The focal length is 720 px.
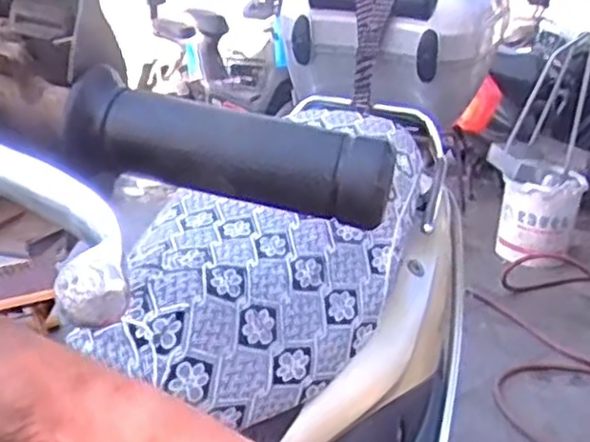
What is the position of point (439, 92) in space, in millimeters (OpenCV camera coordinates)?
(251, -223, 1272)

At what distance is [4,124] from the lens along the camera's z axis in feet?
0.894

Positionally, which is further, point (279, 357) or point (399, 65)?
point (399, 65)

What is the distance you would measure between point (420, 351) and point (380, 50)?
510mm

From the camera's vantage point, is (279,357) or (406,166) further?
(406,166)

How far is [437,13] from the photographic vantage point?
119.6 cm

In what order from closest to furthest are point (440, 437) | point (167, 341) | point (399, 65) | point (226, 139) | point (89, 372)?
point (226, 139) < point (89, 372) < point (167, 341) < point (440, 437) < point (399, 65)

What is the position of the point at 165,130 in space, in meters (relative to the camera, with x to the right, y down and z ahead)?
(-0.046, -0.032, 0.256)

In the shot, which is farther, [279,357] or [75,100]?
[279,357]

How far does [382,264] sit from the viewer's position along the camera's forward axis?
3.072ft

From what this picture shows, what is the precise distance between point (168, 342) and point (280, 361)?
0.134m

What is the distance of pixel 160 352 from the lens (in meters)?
0.715

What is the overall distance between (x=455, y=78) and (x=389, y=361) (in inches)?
21.00

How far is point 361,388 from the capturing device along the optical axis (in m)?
0.984

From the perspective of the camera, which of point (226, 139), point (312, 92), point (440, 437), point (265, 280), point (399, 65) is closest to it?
point (226, 139)

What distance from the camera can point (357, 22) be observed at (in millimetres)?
1228

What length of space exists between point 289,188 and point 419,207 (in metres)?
0.882

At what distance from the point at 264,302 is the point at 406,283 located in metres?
0.293

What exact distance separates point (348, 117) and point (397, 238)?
30.7 cm

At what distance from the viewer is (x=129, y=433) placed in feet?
0.975

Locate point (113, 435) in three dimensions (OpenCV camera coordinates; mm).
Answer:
(-75, 89, 297)

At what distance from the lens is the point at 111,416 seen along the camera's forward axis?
298 mm

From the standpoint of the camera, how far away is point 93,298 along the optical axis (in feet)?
0.501
